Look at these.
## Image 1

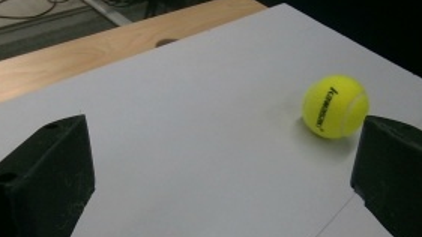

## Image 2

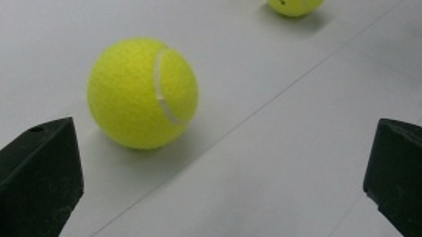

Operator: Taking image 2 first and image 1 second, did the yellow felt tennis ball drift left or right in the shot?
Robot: right
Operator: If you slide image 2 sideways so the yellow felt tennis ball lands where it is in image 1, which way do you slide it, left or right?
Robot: right
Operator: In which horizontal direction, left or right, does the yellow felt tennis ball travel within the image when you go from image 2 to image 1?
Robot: right
